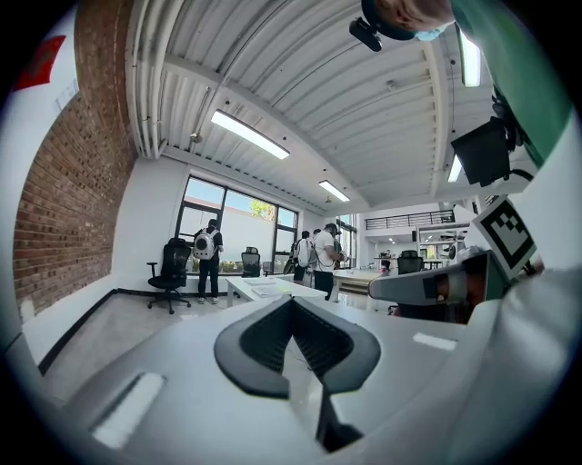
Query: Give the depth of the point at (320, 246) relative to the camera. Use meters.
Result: 1.88
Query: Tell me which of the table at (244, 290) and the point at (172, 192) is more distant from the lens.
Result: point at (172, 192)
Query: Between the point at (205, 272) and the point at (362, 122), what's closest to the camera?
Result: point at (362, 122)
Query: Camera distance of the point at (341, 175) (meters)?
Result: 2.55
